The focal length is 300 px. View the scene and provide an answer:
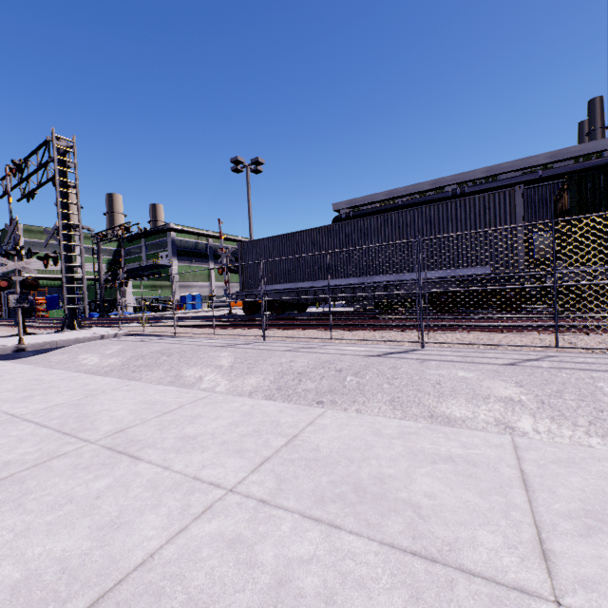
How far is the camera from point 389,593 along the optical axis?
1016 mm

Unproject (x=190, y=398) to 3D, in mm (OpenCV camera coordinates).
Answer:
(-1198, 998, 3209)

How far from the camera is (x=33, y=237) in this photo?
162 feet

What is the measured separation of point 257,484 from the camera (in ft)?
5.41

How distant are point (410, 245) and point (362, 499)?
36.0 ft

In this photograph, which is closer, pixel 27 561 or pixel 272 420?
pixel 27 561

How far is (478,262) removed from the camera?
400 inches

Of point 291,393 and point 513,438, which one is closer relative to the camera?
point 513,438

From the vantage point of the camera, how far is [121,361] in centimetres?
754

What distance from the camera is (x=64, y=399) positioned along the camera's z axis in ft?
11.2

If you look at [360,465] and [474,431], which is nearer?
[360,465]

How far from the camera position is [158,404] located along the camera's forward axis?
10.1ft

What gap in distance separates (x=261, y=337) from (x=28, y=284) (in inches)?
311

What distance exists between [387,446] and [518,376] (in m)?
2.97

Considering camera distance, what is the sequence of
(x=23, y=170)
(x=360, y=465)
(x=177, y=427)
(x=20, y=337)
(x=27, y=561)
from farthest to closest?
(x=23, y=170), (x=20, y=337), (x=177, y=427), (x=360, y=465), (x=27, y=561)

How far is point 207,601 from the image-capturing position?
1.02 meters

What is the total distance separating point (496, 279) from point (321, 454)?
33.3 ft

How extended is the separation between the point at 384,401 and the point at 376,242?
924 centimetres

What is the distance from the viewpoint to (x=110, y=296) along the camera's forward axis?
48375 mm

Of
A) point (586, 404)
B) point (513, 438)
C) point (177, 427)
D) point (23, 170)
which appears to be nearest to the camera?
point (513, 438)

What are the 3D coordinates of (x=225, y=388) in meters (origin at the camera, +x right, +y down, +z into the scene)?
(-1.30, 1.39, 5.04)

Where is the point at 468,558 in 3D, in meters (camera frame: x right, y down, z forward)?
(0.61, 0.95, 1.13)

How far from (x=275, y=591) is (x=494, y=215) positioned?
37.7ft
